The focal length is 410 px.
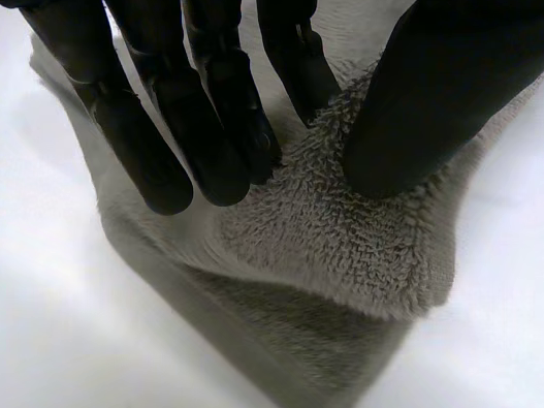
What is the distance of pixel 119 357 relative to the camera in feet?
0.67

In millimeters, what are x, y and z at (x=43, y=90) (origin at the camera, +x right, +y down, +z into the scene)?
(-208, -104, 368)

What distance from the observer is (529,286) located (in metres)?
0.17

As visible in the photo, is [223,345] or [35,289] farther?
[35,289]

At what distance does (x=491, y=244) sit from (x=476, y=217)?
0.045 ft

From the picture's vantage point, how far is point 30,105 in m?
0.36

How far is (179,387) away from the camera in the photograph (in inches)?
7.35

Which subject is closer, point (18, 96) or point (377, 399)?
point (377, 399)

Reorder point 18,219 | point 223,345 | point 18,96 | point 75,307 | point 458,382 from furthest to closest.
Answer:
point 18,96
point 18,219
point 75,307
point 223,345
point 458,382

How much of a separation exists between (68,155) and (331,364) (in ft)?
0.81

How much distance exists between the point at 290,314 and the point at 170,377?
6.5 cm

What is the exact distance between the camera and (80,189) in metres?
0.28

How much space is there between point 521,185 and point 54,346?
25.3 centimetres

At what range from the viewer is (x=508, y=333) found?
15.9 cm

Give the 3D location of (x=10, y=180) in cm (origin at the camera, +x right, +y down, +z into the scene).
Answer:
(-20.4, -1.9, 31.4)

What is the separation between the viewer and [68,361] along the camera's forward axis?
0.21m

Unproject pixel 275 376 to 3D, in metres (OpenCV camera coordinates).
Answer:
(0.001, 0.076, 0.177)

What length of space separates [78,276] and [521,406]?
230 mm

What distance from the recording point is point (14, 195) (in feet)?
0.99

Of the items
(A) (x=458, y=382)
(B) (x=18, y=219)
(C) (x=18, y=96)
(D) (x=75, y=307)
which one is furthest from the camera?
(C) (x=18, y=96)

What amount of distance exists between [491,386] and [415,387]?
28 millimetres

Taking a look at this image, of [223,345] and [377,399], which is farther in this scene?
[223,345]

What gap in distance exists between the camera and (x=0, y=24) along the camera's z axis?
0.50 meters
